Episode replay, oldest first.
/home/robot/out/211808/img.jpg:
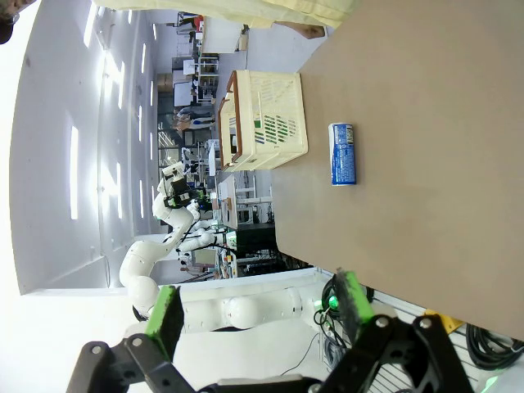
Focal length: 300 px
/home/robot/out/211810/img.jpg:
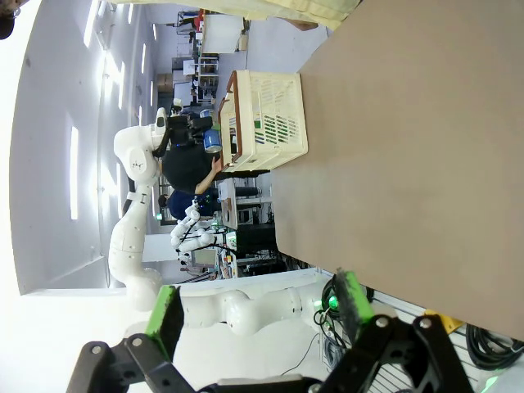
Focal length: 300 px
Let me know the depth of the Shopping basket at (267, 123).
Looks like 31.5 inches.
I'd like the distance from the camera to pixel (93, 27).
120.1 inches from the camera.
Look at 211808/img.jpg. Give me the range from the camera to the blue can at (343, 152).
The camera is 23.4 inches from the blue can at (343, 152).
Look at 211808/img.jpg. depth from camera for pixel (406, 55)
16.4 inches.
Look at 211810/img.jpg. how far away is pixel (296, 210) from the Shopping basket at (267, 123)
They're about 12.3 inches apart.
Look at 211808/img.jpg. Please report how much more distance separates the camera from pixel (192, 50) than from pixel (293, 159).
By about 165.5 inches.
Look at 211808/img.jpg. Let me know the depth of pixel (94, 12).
Pixel (94, 12) sits about 116.4 inches away.
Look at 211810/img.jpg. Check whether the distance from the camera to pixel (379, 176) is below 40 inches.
Yes
